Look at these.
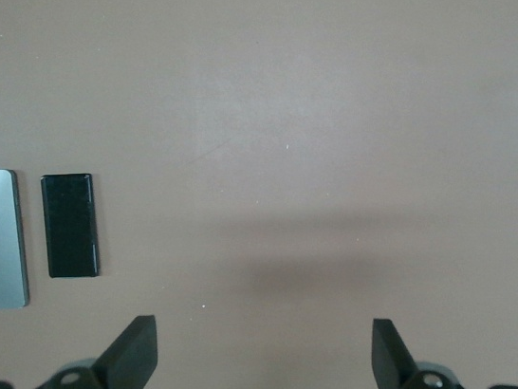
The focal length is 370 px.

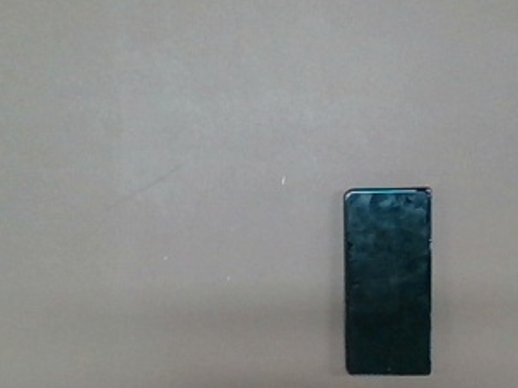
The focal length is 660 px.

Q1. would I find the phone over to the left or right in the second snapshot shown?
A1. right

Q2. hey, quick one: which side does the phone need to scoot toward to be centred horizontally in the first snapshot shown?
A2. right

